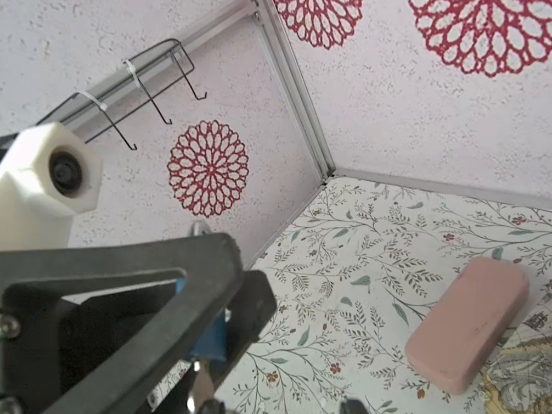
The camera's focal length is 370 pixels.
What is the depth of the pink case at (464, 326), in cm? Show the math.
Actual size ≈ 16.5 cm
Opposite edges: (427, 378), (510, 264)
Size in the image = √((510 - 427)² + (378 - 264)²) = 141 px
Distance = focal length · actual size / size in the image = 370 · 16.5 / 141 = 43.3 cm
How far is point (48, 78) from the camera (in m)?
0.511
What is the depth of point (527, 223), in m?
0.513
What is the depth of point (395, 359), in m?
0.452
